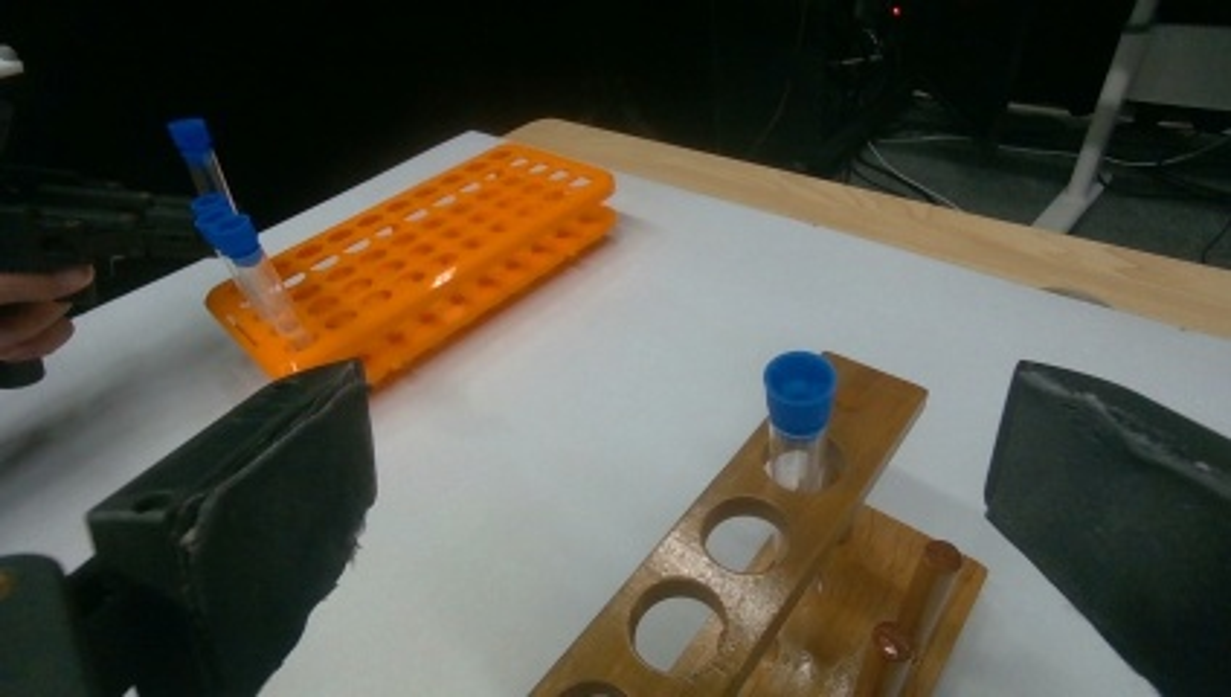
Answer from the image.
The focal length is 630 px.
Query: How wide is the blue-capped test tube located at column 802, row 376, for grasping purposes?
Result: 1.3 centimeters
